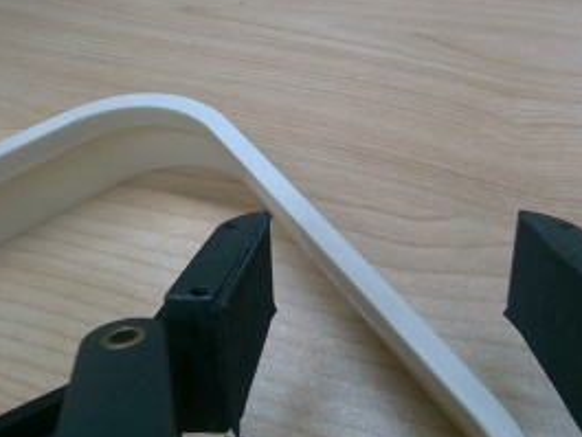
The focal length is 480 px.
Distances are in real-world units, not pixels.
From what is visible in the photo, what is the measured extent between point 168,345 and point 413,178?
0.355 ft

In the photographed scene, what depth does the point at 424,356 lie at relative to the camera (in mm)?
86

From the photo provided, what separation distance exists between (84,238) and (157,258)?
28 mm

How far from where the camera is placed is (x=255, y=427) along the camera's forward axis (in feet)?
0.399

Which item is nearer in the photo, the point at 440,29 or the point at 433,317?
the point at 433,317

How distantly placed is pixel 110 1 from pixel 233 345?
0.788ft

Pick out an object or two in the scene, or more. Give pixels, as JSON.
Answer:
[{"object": "white ring", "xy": [328, 249]}]

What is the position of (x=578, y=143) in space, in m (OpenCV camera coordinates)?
(0.100, -0.026, 0.154)

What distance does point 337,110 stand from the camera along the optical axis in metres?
0.183

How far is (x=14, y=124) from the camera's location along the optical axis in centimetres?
20.8

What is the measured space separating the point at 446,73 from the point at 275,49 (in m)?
0.076

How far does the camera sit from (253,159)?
4.95 inches

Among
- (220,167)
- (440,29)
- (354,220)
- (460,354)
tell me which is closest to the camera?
(460,354)

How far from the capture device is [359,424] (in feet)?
0.382

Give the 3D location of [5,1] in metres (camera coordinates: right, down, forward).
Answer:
(-0.151, -0.116, 0.274)

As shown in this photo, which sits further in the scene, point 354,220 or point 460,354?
point 354,220

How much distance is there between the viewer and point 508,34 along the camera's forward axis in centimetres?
19.5

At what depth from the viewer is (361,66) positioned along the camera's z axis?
196 mm
